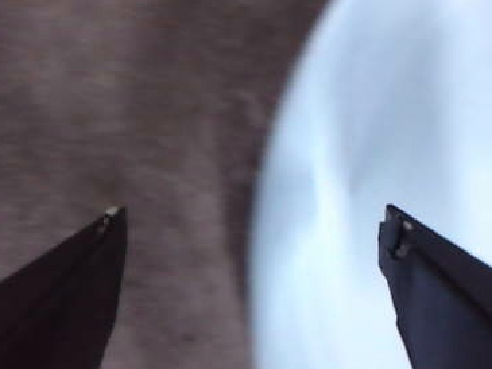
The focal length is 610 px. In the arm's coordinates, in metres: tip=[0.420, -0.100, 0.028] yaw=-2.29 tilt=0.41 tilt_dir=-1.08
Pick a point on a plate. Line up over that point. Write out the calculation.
Plate: pixel (487, 119)
Spot straight below the gripper: (239, 210)
Gap right in the picture ≈ 0.066 m
Gap up in the picture ≈ 0.023 m
Picture right, in the arm's axes = (cos(yaw), sin(yaw)) = (cos(-2.29), sin(-2.29)) = (-0.659, -0.752)
Picture up, in the arm's axes = (-sin(yaw), cos(yaw)) = (0.752, -0.659)
Move = gap right · picture right + gap up · picture up = 0.066 · (-0.659, -0.752) + 0.023 · (0.752, -0.659) = (-0.026, -0.065) m
Goal = tip + move = (0.420, -0.100) + (-0.026, -0.065) = (0.394, -0.165) m
Distance to move = √((-0.026)² + (-0.065)²) = 0.070 m
Lined up before the move (within 0.02 m)? 0.070 ≥ 0.02, so no
